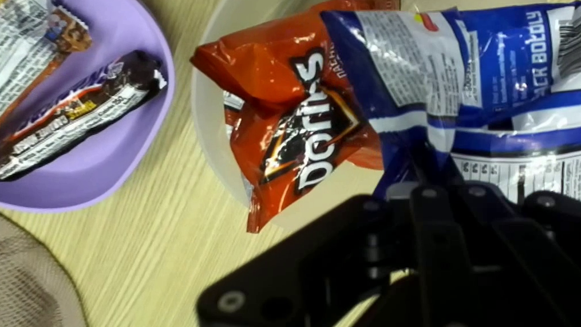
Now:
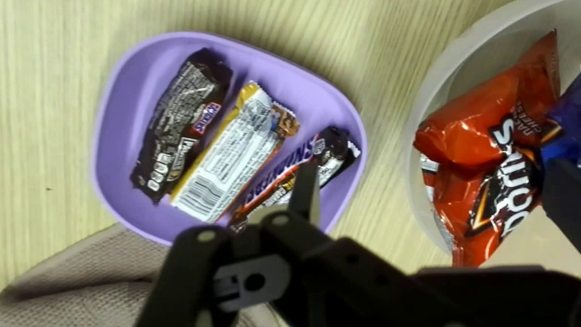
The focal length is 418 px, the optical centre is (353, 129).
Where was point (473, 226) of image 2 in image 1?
[265, 172]
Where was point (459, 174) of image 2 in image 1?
[261, 113]
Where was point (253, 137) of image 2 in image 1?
[18, 43]
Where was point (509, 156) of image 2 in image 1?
[311, 95]
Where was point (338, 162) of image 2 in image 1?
[137, 91]
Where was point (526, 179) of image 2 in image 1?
[328, 124]
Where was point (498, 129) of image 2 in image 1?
[303, 62]
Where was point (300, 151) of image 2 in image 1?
[95, 75]
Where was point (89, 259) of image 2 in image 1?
out of view
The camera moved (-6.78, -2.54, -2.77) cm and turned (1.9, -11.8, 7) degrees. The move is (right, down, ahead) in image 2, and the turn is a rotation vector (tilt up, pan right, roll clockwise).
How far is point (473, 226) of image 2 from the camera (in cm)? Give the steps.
Same point in image 1: (265, 172)
Lens distortion: small
Without the rotation = (265, 172) rotated by (-1.9, 11.8, -7) degrees = (359, 190)
Parallax in x = 359 - 473 = -114 px
Pixels from centre = 359 - 353 = 6 px
Depth = (focal length * move right - pixels from centre * move ahead) / parallax = (418 * (-6.78) - 6 * (-2.77)) / (-114) = (-2834.04 - (-16.62)) / (-114) = -2817.42 / (-114) = 24.7 cm
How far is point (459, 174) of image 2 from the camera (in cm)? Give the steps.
Same point in image 1: (261, 113)
Lens distortion: small
Without the rotation = (261, 113) rotated by (-1.9, 11.8, -7) degrees = (348, 133)
Parallax in x = 348 - 459 = -111 px
Pixels from centre = 348 - 353 = -5 px
Depth = (focal length * move right - pixels from centre * move ahead) / parallax = (418 * (-6.78) - (-5) * (-2.77)) / (-111) = (-2834.04 - 13.85) / (-111) = -2847.89 / (-111) = 25.7 cm
